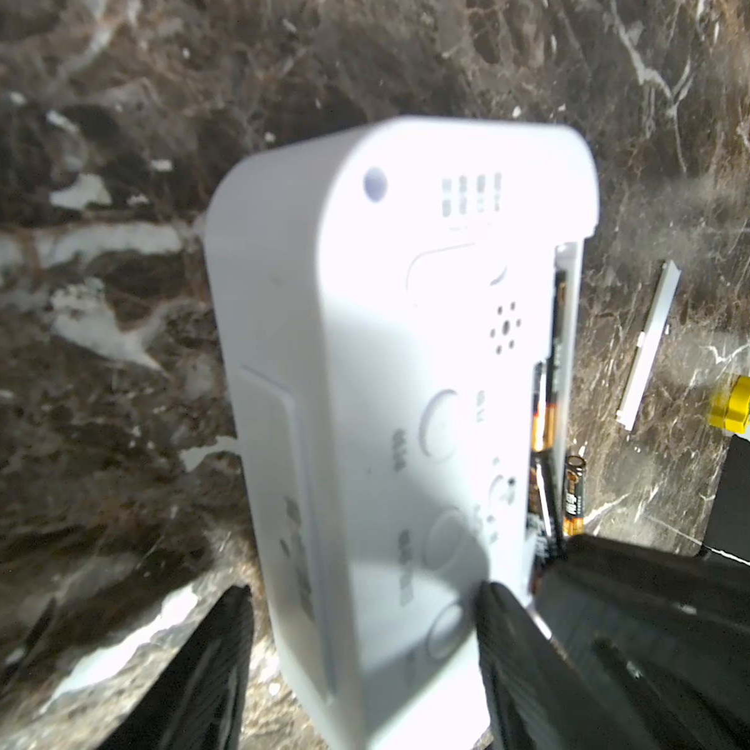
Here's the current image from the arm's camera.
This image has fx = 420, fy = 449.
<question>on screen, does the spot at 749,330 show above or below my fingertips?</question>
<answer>Above.</answer>
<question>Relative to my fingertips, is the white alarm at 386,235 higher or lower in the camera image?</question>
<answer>Higher.</answer>
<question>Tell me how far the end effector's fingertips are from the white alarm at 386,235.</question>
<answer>7.7 centimeters.</answer>
